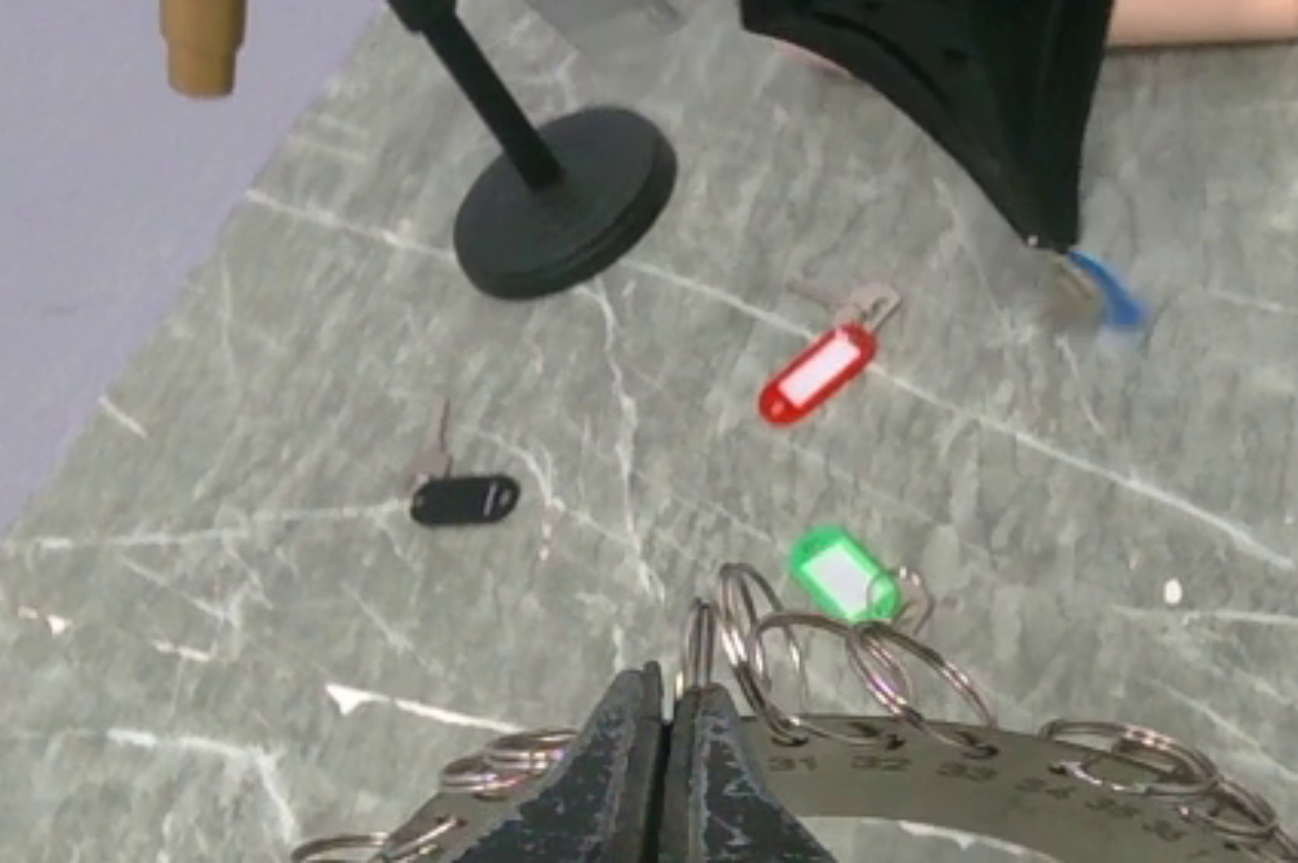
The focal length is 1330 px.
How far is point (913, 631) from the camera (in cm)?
40.7
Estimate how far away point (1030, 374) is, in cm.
44.3
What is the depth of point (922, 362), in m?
0.466
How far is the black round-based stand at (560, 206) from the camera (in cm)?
59.5
